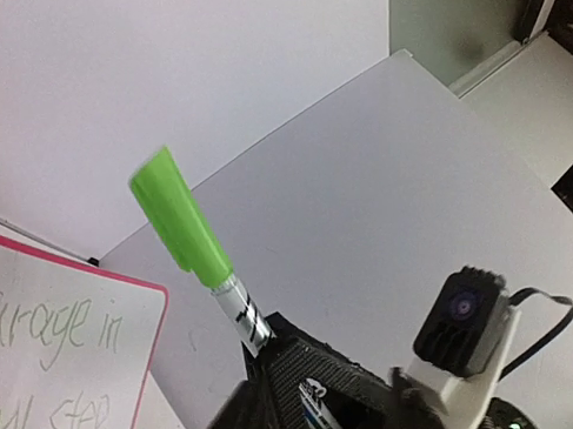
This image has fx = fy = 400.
Input: If the robot shifts sideways to the camera's right, does it go toward or away from the whiteboard at (62, 333)?
Output: Away from.
Input: Bucketing x into two bins where bin 0 is the left half, which does the part of the whiteboard at (62, 333) fall in, column 1 or column 0?
Output: Column 0.
